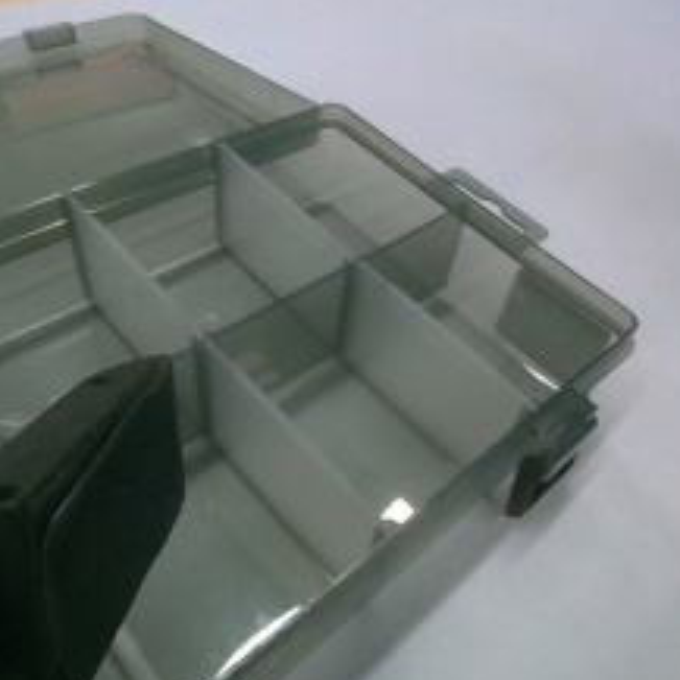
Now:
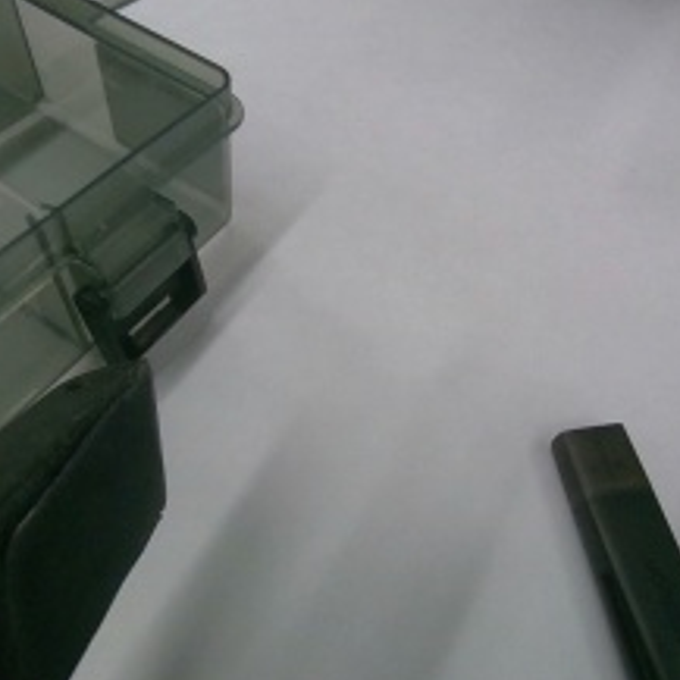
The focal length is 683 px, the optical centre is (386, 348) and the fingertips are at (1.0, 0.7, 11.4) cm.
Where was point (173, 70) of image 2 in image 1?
[585, 302]
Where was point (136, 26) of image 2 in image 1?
[558, 264]
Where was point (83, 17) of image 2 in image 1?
[515, 247]
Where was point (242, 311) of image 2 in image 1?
[589, 485]
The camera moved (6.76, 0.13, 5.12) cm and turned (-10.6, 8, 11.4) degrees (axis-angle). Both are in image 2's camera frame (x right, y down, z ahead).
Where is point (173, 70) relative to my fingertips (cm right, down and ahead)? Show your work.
In image 1: (585, 302)
Lens distortion: small
With the camera's turn undone = (585, 302) rotated by (10.6, -8, -11.4) degrees = (465, 146)
Shift in x = 465 - 173 = 292 px
Pixels from centre = 465 - 386 = 79 px
Depth = (focal length × move right - pixels from centre × move ahead) / shift = (683 × 6.76 - 79 × 5.12) / 292 = (4617.08 - 404.48) / 292 = 4212.6 / 292 = 14.4 cm
Right of the camera = (x - centre x) × depth / focal length = (173 - 386) × 14.4 / 683 = -4.5 cm
Down from the camera = (y - centre y) × depth / focal length = (70 - 348) × 14.4 / 683 = -5.9 cm
From the fingertips = (right, down, depth) - fingertips = (-4.5, -5.9, 14.4) - (1.0, 0.7, 11.4) = (-5.5, -6.6, 3.0) cm
Would closing now pinch that exact spot? no
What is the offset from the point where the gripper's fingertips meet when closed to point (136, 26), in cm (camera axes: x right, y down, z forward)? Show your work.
In image 1: (558, 264)
Lens distortion: small
With the camera's turn undone = (558, 264) rotated by (10.6, -8, -11.4) degrees = (432, 111)
Shift in x = 432 - 136 = 296 px
Pixels from centre = 432 - 386 = 46 px
Depth = (focal length × move right - pixels from centre × move ahead) / shift = (683 × 6.76 - 46 × 5.12) / 296 = (4617.08 - 235.52) / 296 = 4381.56 / 296 = 14.8 cm
Right of the camera = (x - centre x) × depth / focal length = (136 - 386) × 14.8 / 683 = -5.4 cm
Down from the camera = (y - centre y) × depth / focal length = (26 - 348) × 14.8 / 683 = -7.0 cm
From the fingertips = (right, down, depth) - fingertips = (-5.4, -7.0, 14.8) - (1.0, 0.7, 11.4) = (-6.4, -7.7, 3.4) cm
Would closing now pinch that exact spot? no
